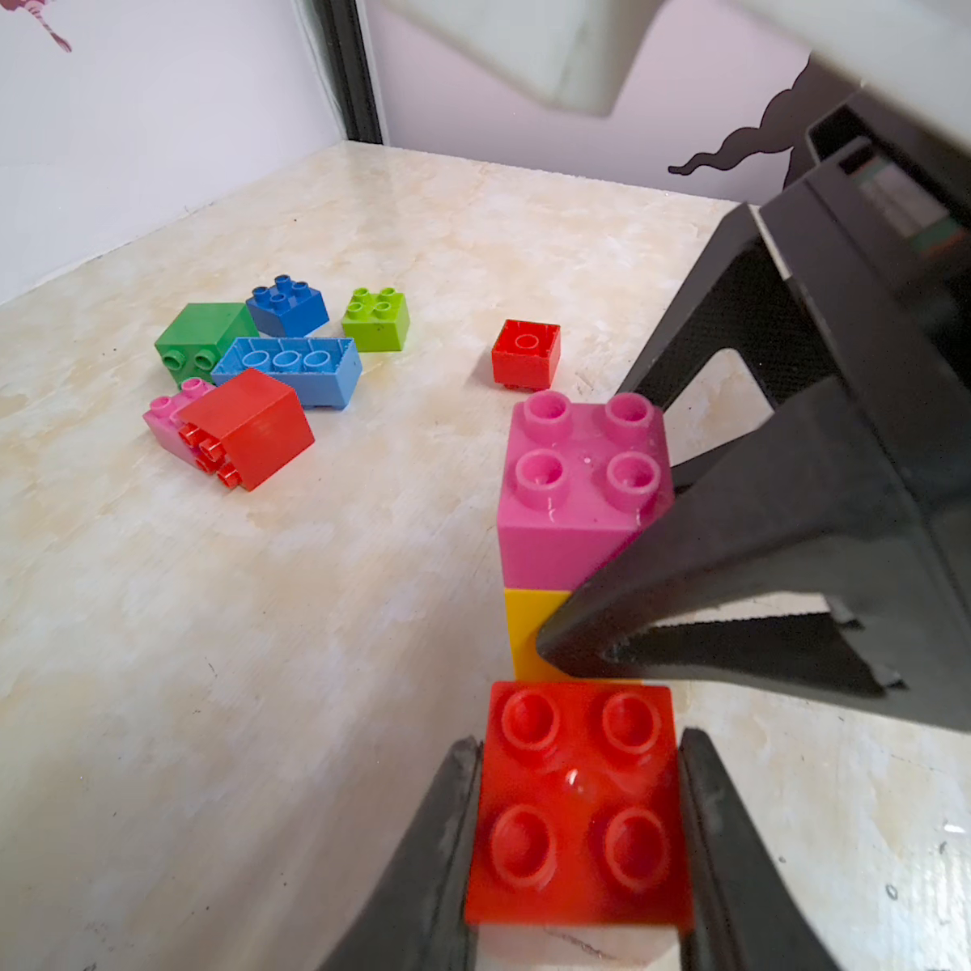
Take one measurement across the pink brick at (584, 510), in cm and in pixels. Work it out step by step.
True span ≈ 3.4 cm
Endpoints: (582, 583), (589, 403)
Span in pixels = √((589 - 582)² + (583 - 403)²) = 180 px
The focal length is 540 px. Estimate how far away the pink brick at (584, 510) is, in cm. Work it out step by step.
Depth = focal length × true span / span in pixels = 540 × 3.4 / 180 = 10.2 cm
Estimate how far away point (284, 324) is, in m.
0.324
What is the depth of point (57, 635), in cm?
20.1
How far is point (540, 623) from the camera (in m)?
0.111
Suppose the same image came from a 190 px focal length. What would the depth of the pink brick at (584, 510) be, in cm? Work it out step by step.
Depth = focal length × true span / span in pixels = 190 × 3.4 / 180 = 3.6 cm
